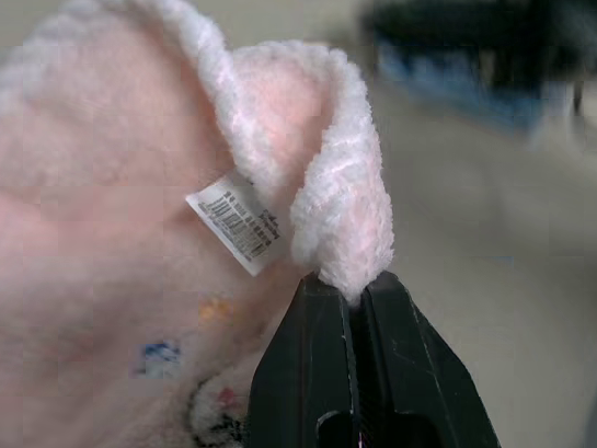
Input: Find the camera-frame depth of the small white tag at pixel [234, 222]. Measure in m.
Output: The small white tag at pixel [234, 222] has a depth from the camera of 0.114 meters.
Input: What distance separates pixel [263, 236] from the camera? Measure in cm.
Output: The camera is separated from pixel [263, 236] by 11.0 centimeters.
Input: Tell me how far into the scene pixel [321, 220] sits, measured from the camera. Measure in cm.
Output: Along the camera's viewing axis, pixel [321, 220] is 8.1 centimeters out.
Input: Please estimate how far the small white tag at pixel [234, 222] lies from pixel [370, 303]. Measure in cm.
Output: Measured in 3D, the distance from the small white tag at pixel [234, 222] to pixel [370, 303] is 5.0 centimeters.
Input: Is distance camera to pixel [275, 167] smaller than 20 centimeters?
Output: Yes.
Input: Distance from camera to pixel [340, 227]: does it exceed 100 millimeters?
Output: No.
